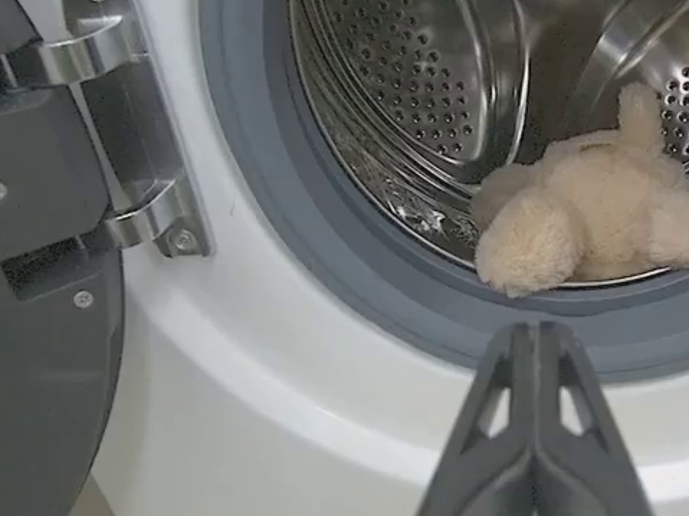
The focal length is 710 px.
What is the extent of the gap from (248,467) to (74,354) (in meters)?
0.142

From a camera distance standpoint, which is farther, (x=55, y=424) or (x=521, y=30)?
(x=521, y=30)

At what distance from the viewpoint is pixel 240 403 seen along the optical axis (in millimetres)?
419

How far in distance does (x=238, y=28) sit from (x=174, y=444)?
24.7 cm

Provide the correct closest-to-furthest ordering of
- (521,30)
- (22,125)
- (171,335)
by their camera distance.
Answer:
(22,125), (171,335), (521,30)

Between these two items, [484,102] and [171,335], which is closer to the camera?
[171,335]

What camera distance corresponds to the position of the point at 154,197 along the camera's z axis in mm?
365

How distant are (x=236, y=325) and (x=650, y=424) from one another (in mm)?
244

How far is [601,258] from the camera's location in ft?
1.481

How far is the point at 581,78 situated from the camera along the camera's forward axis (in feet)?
2.146

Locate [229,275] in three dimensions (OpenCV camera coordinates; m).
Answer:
(-0.059, 0.010, 0.402)

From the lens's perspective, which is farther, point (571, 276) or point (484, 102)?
point (484, 102)

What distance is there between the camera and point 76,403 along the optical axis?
357 mm

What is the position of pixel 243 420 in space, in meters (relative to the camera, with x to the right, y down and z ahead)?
(-0.056, 0.094, 0.426)

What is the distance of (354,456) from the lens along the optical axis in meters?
0.425

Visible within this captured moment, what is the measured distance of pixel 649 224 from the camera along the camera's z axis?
0.420 meters

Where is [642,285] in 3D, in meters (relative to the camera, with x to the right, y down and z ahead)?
(0.184, 0.017, 0.417)

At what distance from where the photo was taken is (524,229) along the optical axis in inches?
16.88

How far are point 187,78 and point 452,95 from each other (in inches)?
15.23

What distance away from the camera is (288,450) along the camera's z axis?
431mm

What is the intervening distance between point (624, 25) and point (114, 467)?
546mm

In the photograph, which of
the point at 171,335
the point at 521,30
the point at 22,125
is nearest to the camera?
the point at 22,125

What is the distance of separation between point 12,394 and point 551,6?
0.525 meters
